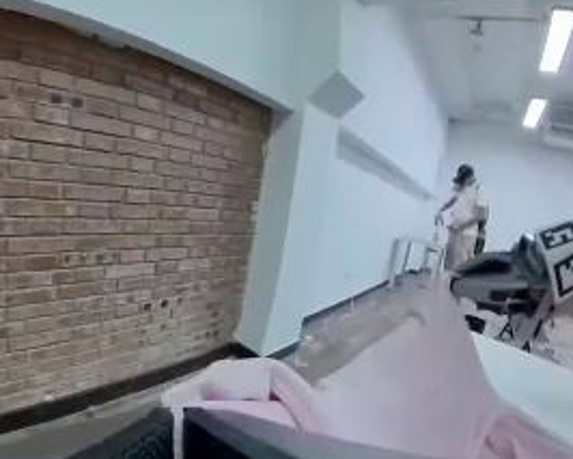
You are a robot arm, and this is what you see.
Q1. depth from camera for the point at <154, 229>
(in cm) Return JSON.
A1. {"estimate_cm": 122.1}

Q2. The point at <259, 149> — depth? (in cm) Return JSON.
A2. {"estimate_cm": 172.3}

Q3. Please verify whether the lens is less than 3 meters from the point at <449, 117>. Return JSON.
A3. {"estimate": false}

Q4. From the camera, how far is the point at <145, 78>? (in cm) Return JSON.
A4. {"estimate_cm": 105.8}

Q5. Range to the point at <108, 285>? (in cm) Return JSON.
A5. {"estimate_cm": 107.3}

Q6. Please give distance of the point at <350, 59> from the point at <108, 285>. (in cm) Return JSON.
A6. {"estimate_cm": 157.5}

